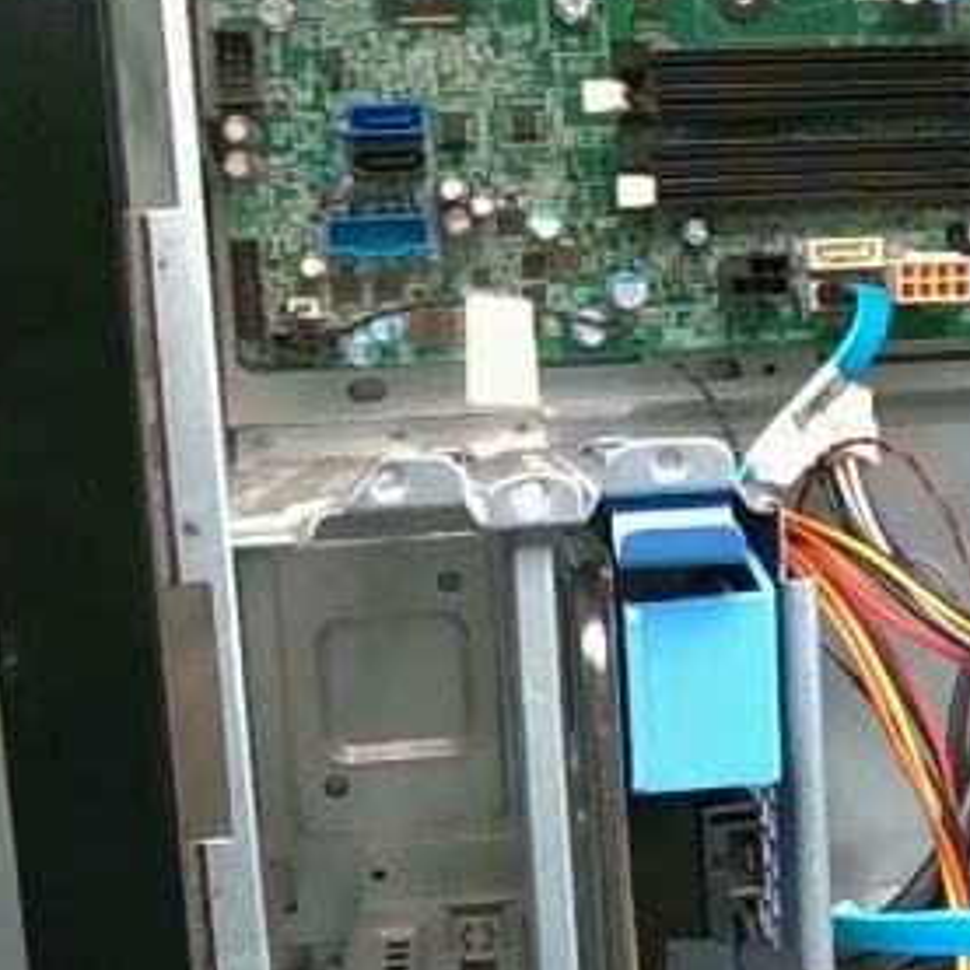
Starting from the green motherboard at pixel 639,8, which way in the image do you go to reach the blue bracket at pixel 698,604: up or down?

down

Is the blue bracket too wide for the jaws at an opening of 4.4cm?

no

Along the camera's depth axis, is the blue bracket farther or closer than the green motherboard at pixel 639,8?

closer

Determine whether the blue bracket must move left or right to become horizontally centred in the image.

left

